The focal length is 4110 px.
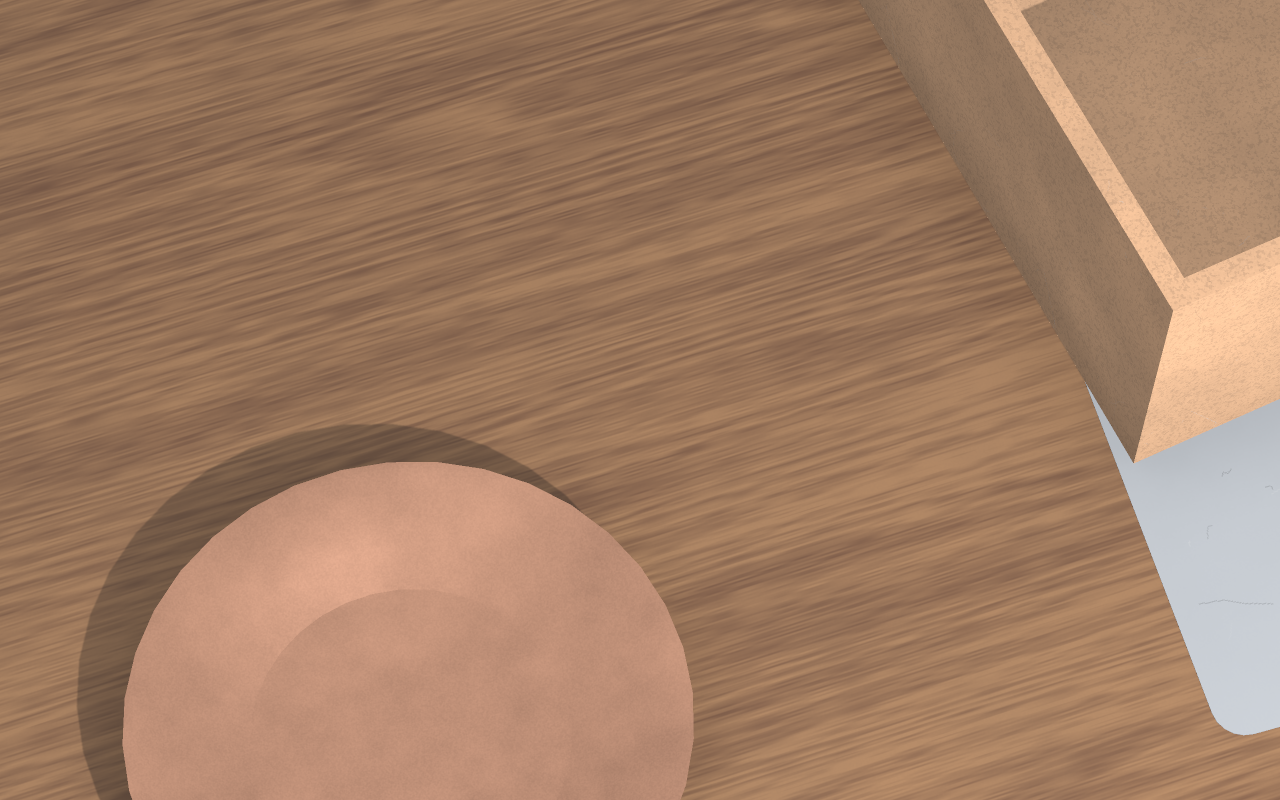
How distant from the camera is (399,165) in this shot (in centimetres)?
156.8

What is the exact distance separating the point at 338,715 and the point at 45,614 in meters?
0.115

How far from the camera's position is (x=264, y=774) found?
4.764 feet

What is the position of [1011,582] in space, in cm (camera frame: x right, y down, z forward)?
(13.5, 6.6, 149.1)

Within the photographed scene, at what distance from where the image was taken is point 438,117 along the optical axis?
5.177 feet

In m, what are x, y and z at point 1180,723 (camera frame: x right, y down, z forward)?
(0.193, 0.115, 1.467)

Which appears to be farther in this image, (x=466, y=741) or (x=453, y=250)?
(x=453, y=250)

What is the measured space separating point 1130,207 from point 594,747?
0.267m

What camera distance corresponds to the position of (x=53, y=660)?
58.09 inches

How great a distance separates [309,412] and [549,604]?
0.121 metres

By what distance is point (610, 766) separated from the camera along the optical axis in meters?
1.448

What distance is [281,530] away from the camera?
1.480 meters

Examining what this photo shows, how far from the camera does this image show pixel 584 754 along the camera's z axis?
1.454 m

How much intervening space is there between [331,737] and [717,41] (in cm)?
32.4

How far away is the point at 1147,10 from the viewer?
1.598 metres

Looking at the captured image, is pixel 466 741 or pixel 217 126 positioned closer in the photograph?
pixel 466 741

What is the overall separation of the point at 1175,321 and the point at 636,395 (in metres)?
0.217

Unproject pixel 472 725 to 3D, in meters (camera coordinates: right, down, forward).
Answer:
(-0.060, 0.116, 1.461)

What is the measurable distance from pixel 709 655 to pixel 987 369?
0.156 metres

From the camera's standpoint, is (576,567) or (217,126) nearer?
(576,567)

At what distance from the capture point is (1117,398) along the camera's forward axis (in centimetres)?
150.0
